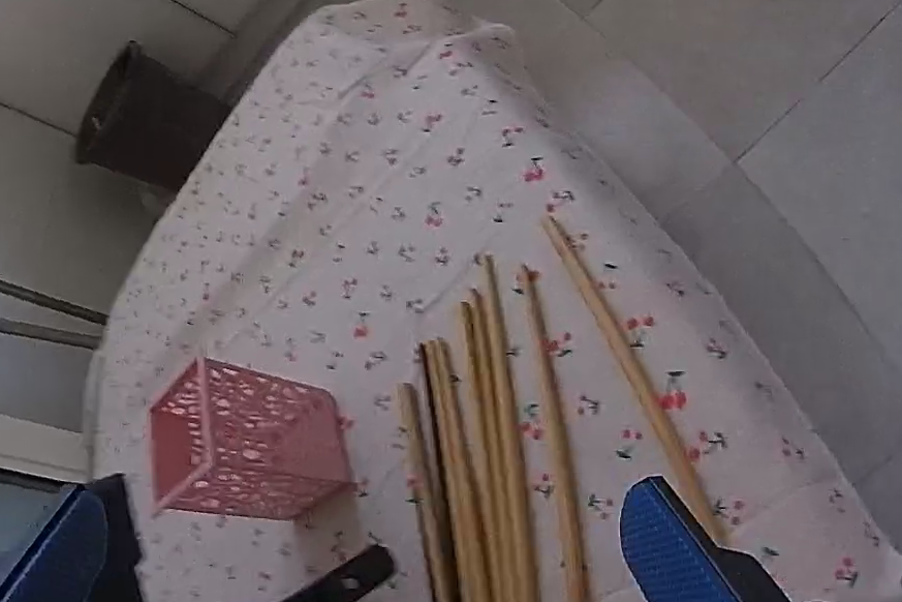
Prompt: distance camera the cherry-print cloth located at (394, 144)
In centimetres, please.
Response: Somewhere near 44.9 centimetres.

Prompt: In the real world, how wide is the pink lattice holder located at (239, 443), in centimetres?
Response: Probably around 12.3 centimetres.

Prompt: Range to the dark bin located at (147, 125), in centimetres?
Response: 107.7 centimetres, roughly.

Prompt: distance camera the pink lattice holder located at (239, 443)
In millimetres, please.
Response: It's roughly 339 millimetres from the lens.

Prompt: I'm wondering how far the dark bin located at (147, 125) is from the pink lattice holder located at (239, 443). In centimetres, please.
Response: Roughly 90.5 centimetres.

